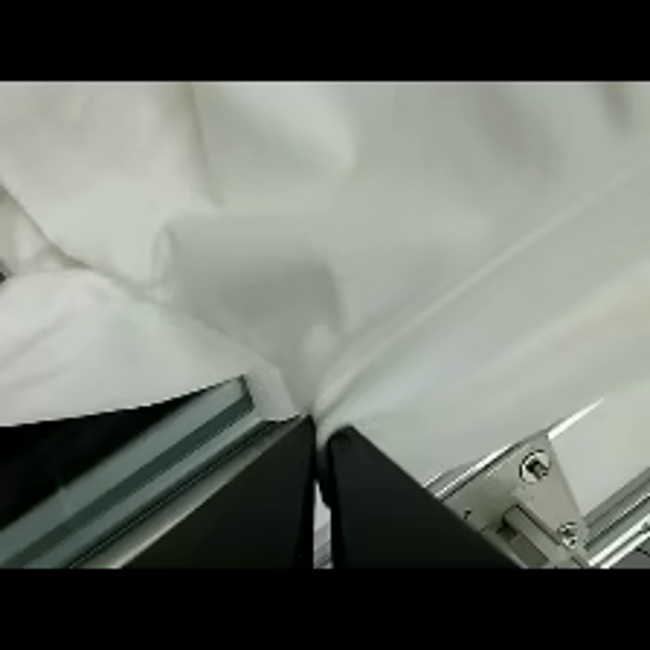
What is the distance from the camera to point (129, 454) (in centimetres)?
32.5

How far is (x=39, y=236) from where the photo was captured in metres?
0.254

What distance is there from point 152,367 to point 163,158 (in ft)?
0.268

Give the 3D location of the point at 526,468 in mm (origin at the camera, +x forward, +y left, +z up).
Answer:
(392, -126, -75)

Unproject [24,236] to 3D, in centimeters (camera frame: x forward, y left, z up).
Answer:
(25.2, 10.1, 3.6)

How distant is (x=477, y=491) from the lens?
385 millimetres

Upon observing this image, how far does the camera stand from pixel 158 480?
335mm

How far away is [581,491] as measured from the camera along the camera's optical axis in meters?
0.440

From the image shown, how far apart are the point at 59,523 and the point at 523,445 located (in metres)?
0.245

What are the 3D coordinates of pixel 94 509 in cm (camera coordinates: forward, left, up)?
(32.9, 9.9, -8.2)

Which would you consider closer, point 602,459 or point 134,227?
point 134,227

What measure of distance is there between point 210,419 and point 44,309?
0.105 meters

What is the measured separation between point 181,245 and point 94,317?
1.74 inches

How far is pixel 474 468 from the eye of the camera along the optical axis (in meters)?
0.381

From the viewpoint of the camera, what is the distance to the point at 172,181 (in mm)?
268

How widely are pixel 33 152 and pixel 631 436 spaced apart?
0.377 meters

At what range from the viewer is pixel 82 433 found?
314mm

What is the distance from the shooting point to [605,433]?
42.5cm

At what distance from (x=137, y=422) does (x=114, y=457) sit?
0.020m

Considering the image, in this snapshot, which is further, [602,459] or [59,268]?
[602,459]
